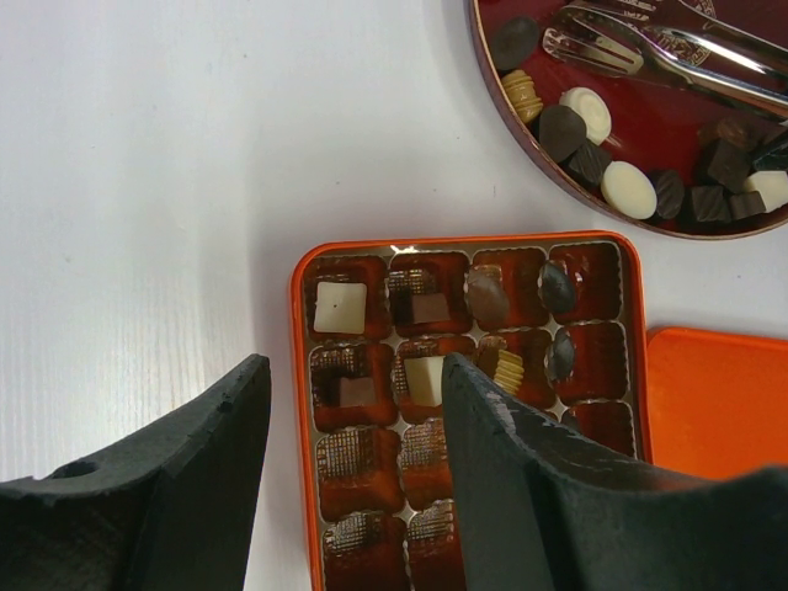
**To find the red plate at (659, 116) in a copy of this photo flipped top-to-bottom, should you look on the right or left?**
right

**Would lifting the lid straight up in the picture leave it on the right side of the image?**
yes

